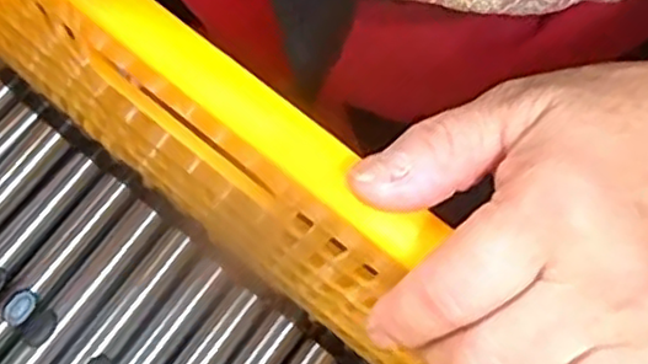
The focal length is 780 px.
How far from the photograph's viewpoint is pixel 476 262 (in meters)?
0.216

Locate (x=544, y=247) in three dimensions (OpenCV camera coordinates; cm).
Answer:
(5.5, 1.6, 21.3)

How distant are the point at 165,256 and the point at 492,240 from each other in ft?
0.972

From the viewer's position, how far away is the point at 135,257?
472 mm

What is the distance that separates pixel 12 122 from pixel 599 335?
15.03 inches

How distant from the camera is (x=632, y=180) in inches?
8.56

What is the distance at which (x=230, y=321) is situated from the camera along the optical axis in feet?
1.562

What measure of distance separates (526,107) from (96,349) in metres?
0.318

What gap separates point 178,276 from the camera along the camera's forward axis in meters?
0.475

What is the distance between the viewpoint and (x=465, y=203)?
9.17 inches

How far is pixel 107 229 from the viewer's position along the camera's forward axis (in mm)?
473

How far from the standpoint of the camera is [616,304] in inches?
8.47

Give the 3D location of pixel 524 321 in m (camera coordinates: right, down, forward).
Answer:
(0.051, 0.036, 0.217)

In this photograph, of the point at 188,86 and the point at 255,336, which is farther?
the point at 255,336

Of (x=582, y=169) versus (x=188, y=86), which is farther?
(x=188, y=86)

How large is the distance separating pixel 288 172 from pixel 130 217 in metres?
0.250

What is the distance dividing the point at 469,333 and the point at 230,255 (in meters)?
0.280

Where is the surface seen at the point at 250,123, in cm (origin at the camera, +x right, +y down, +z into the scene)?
(-2.4, -1.9, 25.0)

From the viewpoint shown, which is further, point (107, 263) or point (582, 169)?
point (107, 263)

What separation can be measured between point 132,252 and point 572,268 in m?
0.317

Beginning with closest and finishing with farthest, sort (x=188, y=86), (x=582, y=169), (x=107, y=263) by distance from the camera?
(x=582, y=169) < (x=188, y=86) < (x=107, y=263)

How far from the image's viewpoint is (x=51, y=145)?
0.467 meters

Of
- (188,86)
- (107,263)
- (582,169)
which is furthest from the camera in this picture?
(107,263)
